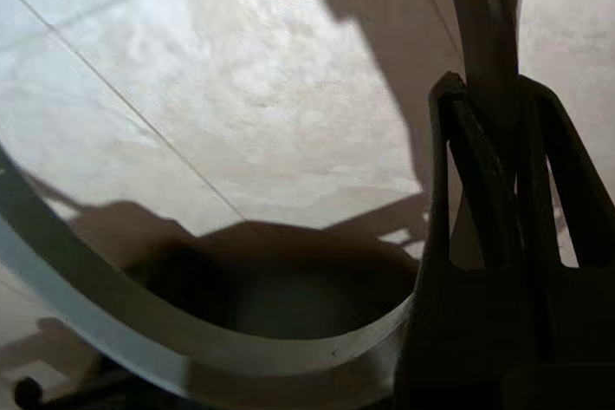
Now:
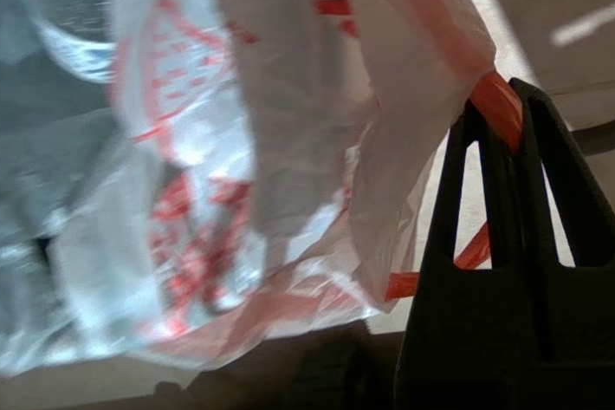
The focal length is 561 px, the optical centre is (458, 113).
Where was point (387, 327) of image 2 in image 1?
[209, 228]
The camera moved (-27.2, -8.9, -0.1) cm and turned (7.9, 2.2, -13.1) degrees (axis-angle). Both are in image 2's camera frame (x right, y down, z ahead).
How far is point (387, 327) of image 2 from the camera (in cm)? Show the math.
Match in image 1: (209, 228)
Lens distortion: small
With the camera's turn undone = (209, 228) rotated by (-7.9, -2.2, 13.1) degrees = (145, 248)
Parallax in x = 145 - 387 = -242 px
Pixels from centre = 145 - 458 = -313 px
Depth = (focal length * move right - pixels from centre * move ahead) / parallax = (561 * (-27.2) - (-313) * (-0.1)) / (-242) = (-15259.2 - 31.3) / (-242) = -15290.5 / (-242) = 63.2 cm
